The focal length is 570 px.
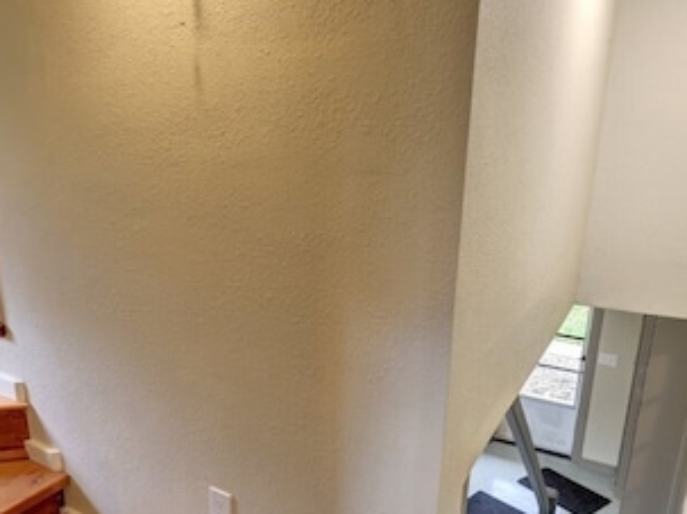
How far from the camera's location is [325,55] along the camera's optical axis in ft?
3.64

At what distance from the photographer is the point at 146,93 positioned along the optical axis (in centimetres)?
133

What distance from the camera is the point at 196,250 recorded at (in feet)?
4.37

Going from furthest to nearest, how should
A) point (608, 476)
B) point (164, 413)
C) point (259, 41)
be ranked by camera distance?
point (608, 476) > point (164, 413) > point (259, 41)

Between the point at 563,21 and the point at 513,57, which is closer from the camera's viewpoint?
the point at 513,57

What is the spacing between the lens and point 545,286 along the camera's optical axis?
198 centimetres

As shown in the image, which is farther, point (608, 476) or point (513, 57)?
point (608, 476)

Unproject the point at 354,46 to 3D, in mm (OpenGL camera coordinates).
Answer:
(14, 367, -1080)

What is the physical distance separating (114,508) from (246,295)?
0.96 metres

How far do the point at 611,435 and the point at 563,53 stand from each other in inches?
179

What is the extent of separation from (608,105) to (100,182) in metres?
2.08

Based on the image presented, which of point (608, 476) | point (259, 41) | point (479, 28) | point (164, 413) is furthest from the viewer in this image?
point (608, 476)

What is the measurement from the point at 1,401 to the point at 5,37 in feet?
3.80

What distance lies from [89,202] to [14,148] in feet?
1.06

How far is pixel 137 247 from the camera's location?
4.66ft

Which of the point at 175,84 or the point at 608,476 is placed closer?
the point at 175,84

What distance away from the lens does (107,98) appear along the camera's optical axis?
4.54ft

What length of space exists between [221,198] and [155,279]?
0.31 metres

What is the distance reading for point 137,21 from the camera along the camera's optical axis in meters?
1.31

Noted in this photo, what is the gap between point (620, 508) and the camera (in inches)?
178

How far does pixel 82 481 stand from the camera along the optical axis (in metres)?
1.75

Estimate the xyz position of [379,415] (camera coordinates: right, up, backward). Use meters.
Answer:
(0.07, -0.34, -1.17)

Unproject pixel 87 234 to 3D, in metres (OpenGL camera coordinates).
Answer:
(-0.69, 0.05, -1.50)
